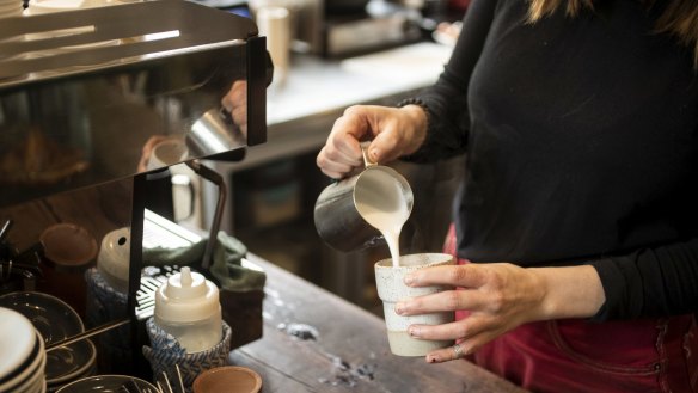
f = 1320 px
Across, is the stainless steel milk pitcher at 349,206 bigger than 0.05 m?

Yes.

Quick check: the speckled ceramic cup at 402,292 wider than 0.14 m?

No.

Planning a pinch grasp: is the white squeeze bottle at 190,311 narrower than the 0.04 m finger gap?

No.

